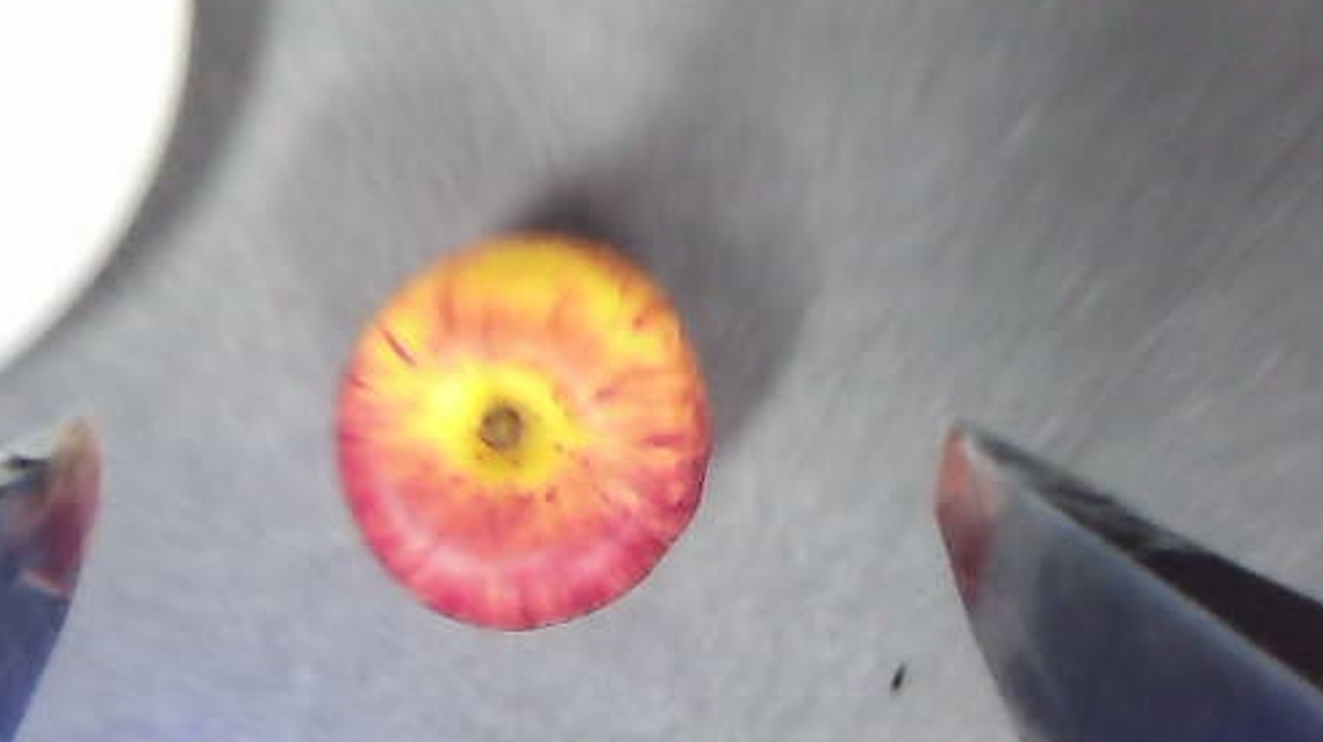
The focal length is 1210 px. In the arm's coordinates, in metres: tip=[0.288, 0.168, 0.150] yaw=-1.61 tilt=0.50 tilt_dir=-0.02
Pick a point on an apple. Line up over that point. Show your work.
Apple: at (523, 439)
Where the gripper would land: (523, 425)
Error right in the image ≈ 0.000 m
Error up in the image ≈ -0.002 m
Image right, in the arm's axes = (cos(yaw), sin(yaw)) = (cos(-1.61), sin(-1.61)) = (-0.039, -0.999)
Image up, in the arm's axes = (-sin(yaw), cos(yaw)) = (0.999, -0.039)
Move = error right × image right + error up × image up = 0.000 × (-0.039, -0.999) + (-0.002) × (0.999, -0.039) = (-0.002, 0.000) m
New position = tip + move = (0.288, 0.168) + (-0.002, 0.000) = (0.286, 0.168) m
Distance to move = √((-0.002)² + 0.000²) = 0.002 m
Lined up before moving (within 0.02 m)? 0.002 < 0.02, so yes
